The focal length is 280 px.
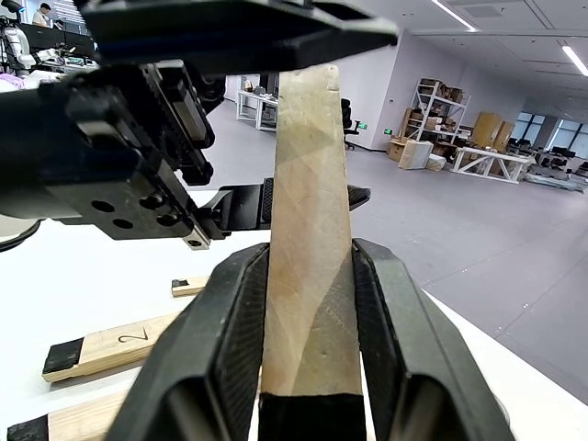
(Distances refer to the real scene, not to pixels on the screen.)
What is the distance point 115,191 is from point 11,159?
0.04 m

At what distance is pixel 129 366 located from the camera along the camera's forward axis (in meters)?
0.28

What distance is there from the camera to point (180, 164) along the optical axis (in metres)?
0.15

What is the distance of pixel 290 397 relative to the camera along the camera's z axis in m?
0.08

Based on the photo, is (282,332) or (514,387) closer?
(282,332)

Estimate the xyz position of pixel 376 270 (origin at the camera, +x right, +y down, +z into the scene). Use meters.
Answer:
(0.019, 0.010, 0.073)

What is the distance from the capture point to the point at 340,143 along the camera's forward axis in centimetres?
11.3

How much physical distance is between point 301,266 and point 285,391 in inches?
1.40

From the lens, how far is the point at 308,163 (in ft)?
0.36

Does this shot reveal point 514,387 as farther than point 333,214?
Yes

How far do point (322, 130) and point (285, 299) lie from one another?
2.80 inches

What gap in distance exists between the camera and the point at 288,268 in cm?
9.0

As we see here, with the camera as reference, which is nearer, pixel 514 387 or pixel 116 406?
pixel 116 406

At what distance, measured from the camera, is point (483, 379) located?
0.06 metres

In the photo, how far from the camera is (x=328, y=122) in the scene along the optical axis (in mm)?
117

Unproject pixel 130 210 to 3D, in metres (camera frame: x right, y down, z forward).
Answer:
(-0.067, -0.009, 0.108)

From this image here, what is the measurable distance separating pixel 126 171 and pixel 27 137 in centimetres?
4.0

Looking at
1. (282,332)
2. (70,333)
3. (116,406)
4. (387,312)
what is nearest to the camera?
(387,312)

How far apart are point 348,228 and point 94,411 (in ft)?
0.85

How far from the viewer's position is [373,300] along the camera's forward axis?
0.07 meters

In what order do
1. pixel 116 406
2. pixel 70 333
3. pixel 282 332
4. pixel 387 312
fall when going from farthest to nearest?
pixel 70 333
pixel 116 406
pixel 282 332
pixel 387 312

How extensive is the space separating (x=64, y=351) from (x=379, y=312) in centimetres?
33.3

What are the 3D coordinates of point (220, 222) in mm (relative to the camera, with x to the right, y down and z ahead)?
(-48, -6, 159)
